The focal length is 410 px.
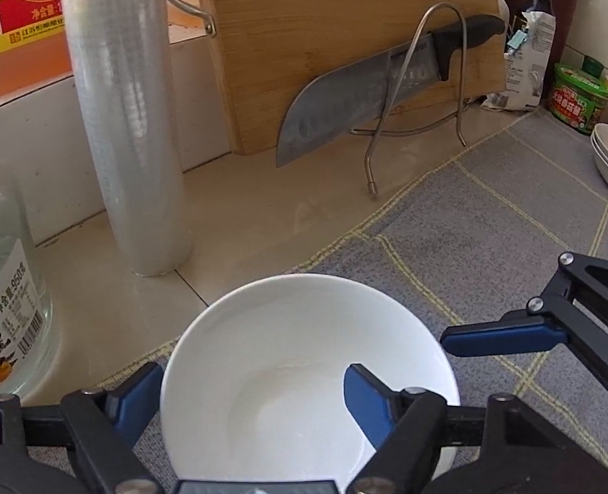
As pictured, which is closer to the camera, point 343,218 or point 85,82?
point 85,82

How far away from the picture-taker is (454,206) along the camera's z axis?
1.026 feet

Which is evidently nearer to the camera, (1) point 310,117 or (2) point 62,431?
(2) point 62,431

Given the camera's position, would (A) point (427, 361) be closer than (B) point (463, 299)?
Yes

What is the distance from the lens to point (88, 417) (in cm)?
8.1

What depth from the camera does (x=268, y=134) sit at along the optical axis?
0.238m

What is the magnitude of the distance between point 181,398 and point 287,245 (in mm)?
144

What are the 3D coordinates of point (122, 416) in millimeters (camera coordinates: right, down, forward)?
(-52, 49, 102)

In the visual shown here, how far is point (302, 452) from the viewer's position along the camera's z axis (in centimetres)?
16.2

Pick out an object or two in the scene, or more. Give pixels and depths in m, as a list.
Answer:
- white bowl (304, 376): 0.184 m

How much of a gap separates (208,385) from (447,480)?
0.113 meters

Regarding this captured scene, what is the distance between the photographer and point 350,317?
0.580ft

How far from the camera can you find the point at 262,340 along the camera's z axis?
0.172 meters

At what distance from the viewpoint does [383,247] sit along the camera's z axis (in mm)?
262

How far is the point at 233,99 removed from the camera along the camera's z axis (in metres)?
0.217

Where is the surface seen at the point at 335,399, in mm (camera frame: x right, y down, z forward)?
(16, 71, 182)

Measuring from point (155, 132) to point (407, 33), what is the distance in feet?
0.707

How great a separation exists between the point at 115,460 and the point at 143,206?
16.0cm
